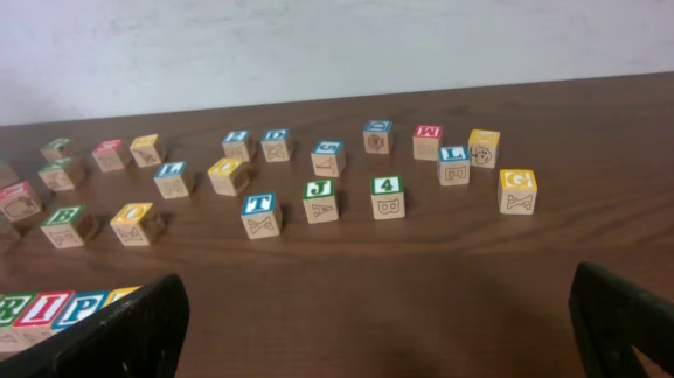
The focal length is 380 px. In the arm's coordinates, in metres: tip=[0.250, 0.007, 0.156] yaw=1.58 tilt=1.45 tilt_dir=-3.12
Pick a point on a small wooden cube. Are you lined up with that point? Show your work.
Small wooden cube: pixel (518, 187)
Going straight down, the gripper lands: below the picture
Error right in the picture: about 0.119 m
Error up in the picture: about 0.217 m
Picture right, in the arm's axes = (cos(yaw), sin(yaw)) = (cos(1.58), sin(1.58)) = (-0.009, 1.000)
Picture up, in the arm's axes = (-sin(yaw), cos(yaw)) = (-1.000, -0.009)
Move = error right * picture right + error up * picture up = 0.119 * (-0.009, 1.000) + 0.217 * (-1.000, -0.009) = (-0.218, 0.117) m
New position = tip + move = (0.250, 0.007) + (-0.218, 0.117) = (0.032, 0.124) m
Length of the move = sqrt((-0.218)^2 + 0.117^2) = 0.247 m
Lined up (within 0.02 m)? 0.247 >= 0.02, so no
